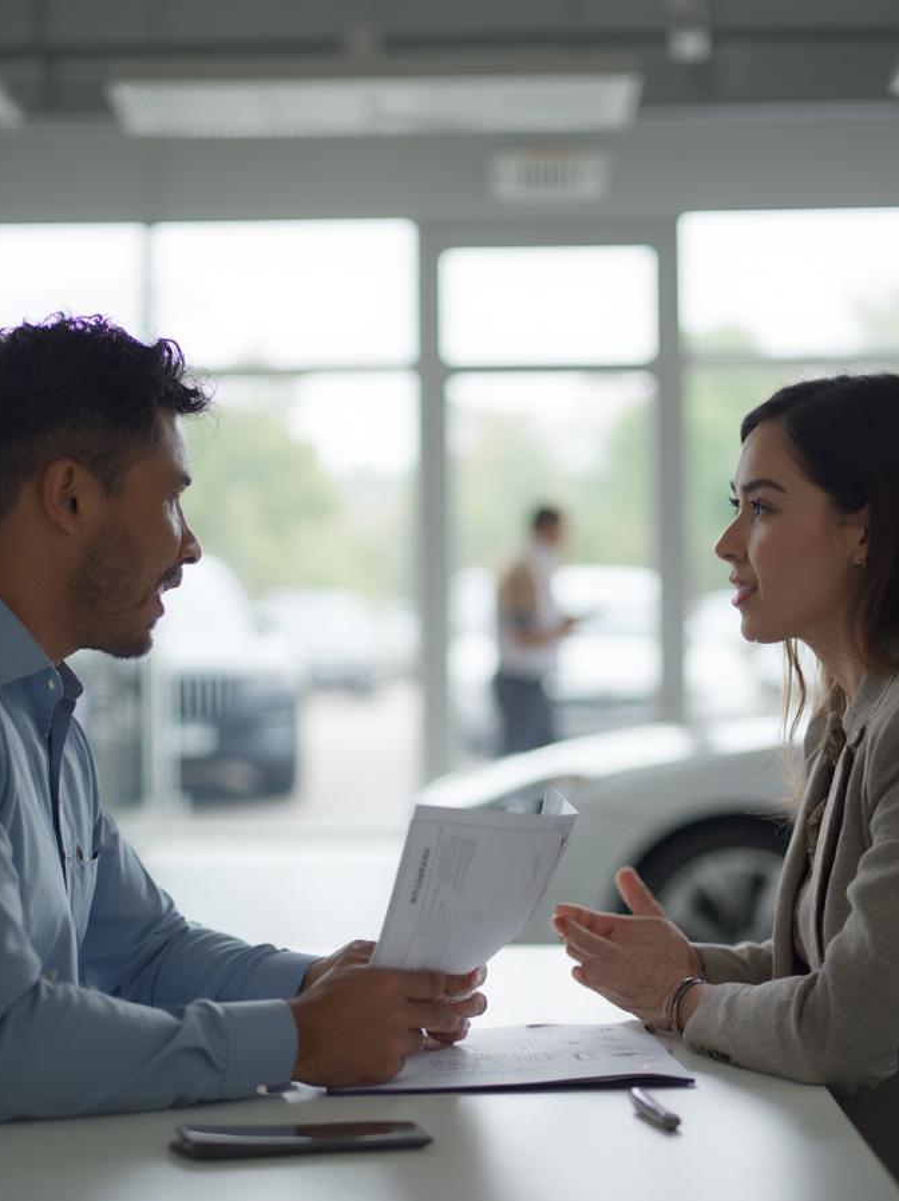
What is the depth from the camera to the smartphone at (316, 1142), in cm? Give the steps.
Edges: (169, 1144), (432, 1137)
Actual size across the line of sight ≈ 21.5 cm
Size in the image = √((432 − 169)² + (1144 − 1137)²) = 263 px
Focal length ≈ 1710 px
Distance = focal length × actual size ÷ size in the image = 1710 × 21.5 ÷ 263 = 139.8 cm
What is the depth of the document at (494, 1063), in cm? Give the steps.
Edges: (342, 1090), (695, 1077)
Actual size across the line of sight ≈ 35.1 cm
Size in the image = √((695 − 342)² + (1090 − 1077)²) = 353 px
Distance = focal length × actual size ÷ size in the image = 1710 × 35.1 ÷ 353 = 170.0 cm
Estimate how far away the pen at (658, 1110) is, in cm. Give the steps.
Edges: (629, 1093), (679, 1132)
Actual size across the line of sight ≈ 5.6 cm
Size in the image = √((679 − 629)² + (1132 − 1093)²) = 63 px
Distance = focal length × actual size ÷ size in the image = 1710 × 5.6 ÷ 63 = 152.0 cm
